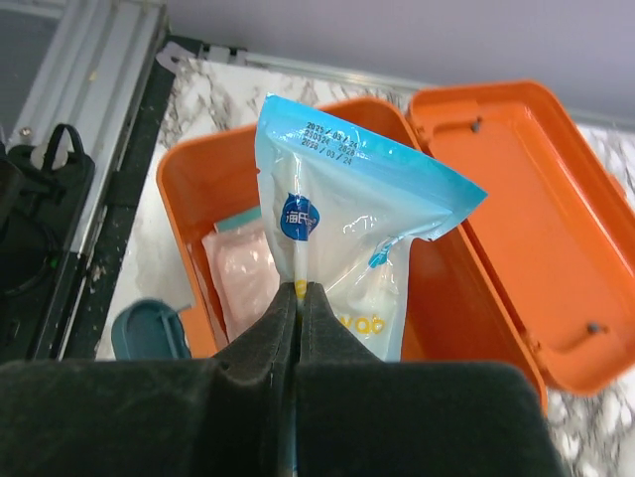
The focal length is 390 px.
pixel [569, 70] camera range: 17.3 inches.
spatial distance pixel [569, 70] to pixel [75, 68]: 20.7 inches.
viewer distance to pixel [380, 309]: 6.0 inches.
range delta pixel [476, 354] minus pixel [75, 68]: -5.0 inches.
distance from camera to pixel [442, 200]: 6.0 inches.
